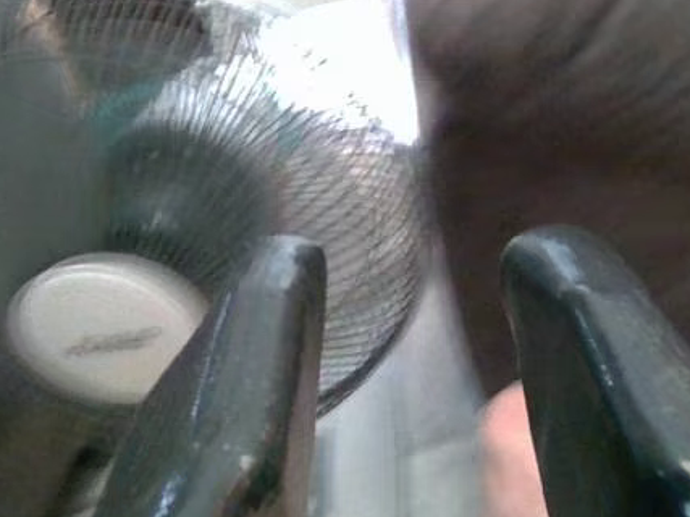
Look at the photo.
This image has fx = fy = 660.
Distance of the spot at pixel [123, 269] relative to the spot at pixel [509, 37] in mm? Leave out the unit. 207
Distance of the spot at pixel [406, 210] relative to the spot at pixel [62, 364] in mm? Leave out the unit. 210
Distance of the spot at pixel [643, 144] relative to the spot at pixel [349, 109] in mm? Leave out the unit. 152
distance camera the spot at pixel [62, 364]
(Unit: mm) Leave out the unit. 367
